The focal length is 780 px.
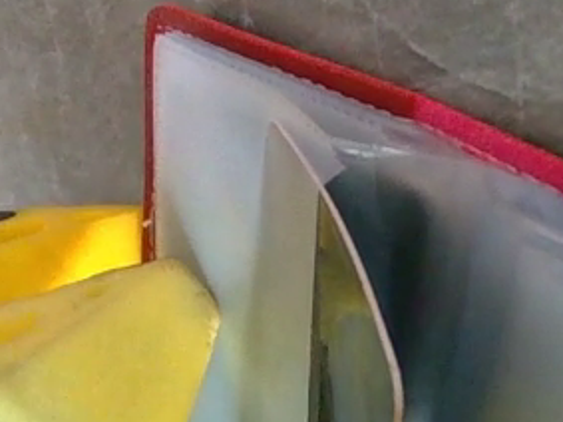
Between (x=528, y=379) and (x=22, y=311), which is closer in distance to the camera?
(x=528, y=379)

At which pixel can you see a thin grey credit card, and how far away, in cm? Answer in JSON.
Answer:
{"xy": [363, 317], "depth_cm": 8.9}

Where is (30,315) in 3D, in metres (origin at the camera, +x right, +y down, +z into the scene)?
(-0.035, 0.015, 0.117)

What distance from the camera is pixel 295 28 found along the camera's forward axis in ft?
0.377

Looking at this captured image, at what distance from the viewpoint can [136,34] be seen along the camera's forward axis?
155 millimetres

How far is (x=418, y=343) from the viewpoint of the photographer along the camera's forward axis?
0.093m

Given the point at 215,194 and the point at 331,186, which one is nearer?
the point at 331,186

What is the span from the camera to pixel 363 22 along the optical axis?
0.337 feet

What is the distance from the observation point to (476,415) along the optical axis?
0.087 meters

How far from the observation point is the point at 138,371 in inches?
4.62

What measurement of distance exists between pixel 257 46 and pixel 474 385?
6.3 cm

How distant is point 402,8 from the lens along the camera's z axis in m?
0.096

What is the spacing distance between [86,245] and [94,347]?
0.044 m

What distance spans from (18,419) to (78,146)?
98 millimetres

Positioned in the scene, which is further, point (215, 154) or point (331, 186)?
point (215, 154)

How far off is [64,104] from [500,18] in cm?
13.1

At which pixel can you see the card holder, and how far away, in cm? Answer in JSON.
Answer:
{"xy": [438, 120], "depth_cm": 9.4}

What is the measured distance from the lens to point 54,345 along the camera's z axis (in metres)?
0.109

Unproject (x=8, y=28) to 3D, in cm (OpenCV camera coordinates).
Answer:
(-7.0, -4.7, 21.1)
